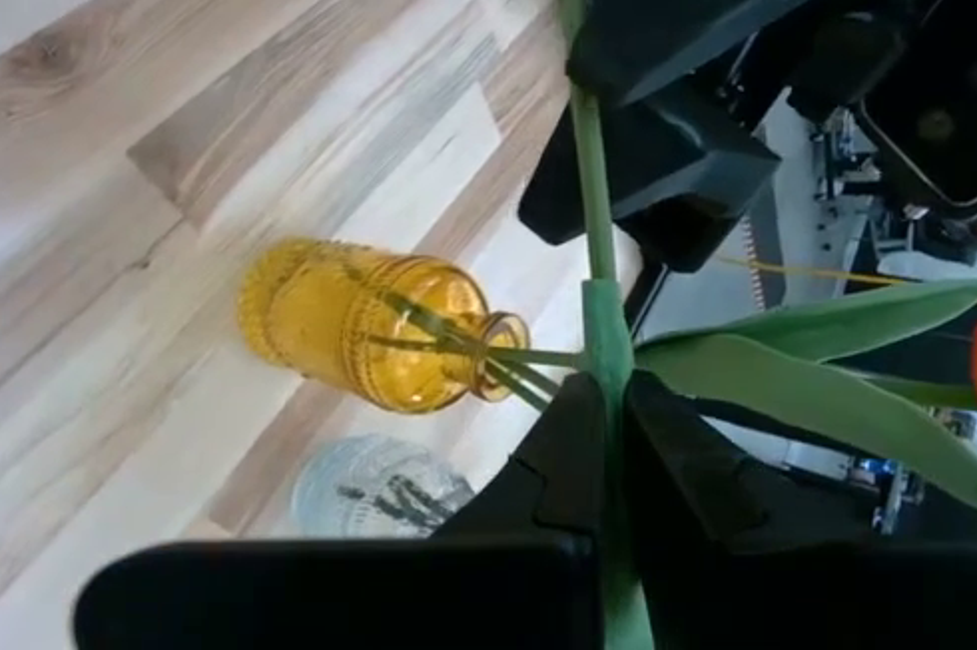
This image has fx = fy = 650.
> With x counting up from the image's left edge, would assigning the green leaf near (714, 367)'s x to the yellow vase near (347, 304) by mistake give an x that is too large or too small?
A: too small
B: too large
B: too large
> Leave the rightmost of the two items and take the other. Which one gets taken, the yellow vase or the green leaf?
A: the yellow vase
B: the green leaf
A: the yellow vase
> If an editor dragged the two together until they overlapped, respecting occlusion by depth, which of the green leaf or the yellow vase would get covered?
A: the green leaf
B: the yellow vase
B: the yellow vase
